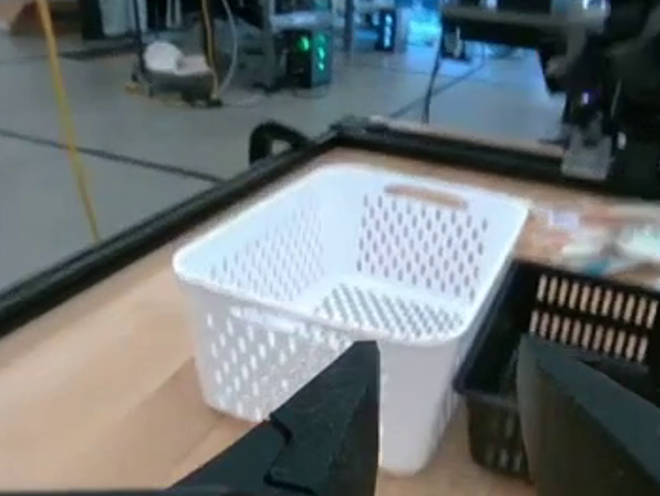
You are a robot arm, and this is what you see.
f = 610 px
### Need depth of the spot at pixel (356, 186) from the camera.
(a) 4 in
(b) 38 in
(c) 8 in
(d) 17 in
d

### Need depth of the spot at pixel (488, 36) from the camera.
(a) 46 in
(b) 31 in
a

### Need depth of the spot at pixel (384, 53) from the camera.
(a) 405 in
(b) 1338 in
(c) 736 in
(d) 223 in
d

